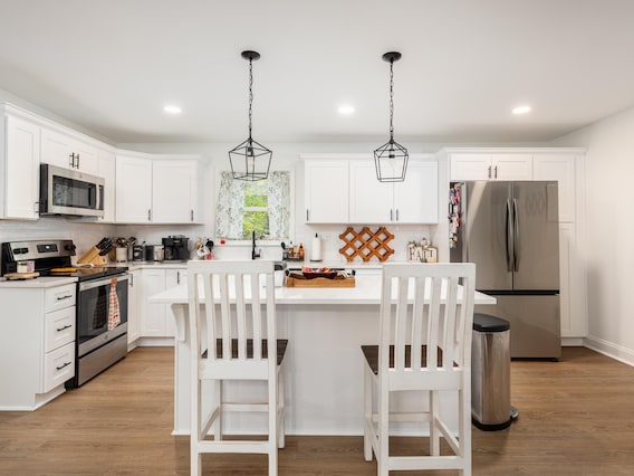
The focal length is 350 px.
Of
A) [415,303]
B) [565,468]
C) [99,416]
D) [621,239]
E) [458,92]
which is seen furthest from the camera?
[621,239]

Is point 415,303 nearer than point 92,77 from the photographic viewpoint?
Yes

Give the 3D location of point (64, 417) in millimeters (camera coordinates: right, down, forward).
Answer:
(-1761, 1247, 2452)

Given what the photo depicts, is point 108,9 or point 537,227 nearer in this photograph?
point 108,9

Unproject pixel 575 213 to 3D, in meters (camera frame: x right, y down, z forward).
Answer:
(2.96, -0.28, 4.10)

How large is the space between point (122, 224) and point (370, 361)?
391cm

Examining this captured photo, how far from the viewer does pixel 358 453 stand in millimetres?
2045

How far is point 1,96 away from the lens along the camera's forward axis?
2970 millimetres

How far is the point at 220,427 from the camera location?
6.69ft

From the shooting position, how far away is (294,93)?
307 cm

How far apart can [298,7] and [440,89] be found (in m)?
1.57

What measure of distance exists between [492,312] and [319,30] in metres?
3.18

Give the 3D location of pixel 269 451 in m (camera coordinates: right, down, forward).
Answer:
(-0.23, 1.03, 1.70)

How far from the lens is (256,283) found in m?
1.62

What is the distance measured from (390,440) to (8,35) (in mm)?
3449

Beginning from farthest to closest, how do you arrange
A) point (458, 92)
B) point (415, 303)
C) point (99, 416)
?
point (458, 92)
point (99, 416)
point (415, 303)

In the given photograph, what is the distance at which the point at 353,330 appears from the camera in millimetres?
2209

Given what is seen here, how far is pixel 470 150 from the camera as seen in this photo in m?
4.08

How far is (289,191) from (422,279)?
335 cm

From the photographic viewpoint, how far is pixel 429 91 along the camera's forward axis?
3.04 m

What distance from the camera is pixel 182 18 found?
2.02 metres

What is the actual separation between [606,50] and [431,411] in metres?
2.61

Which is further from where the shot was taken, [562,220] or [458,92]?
[562,220]
